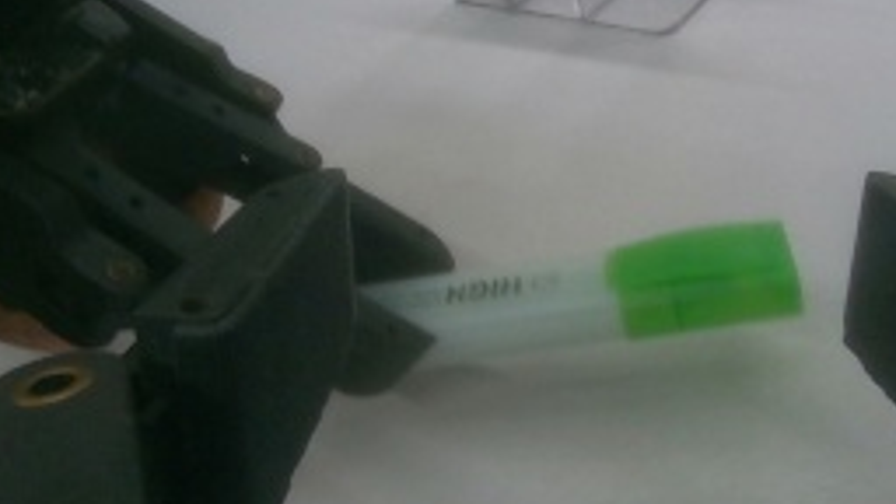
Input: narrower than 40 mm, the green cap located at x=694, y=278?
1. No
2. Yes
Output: 2. Yes
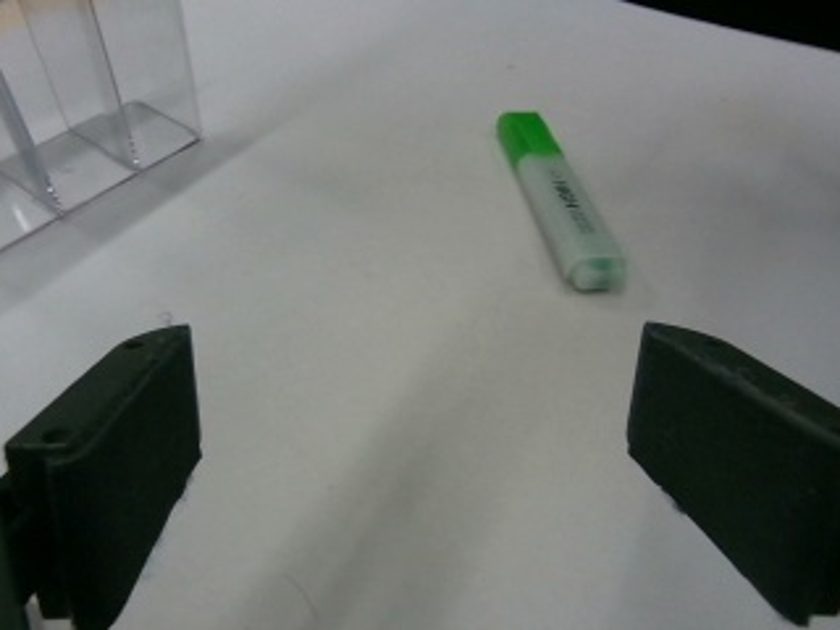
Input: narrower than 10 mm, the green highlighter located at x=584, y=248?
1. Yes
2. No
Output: 2. No
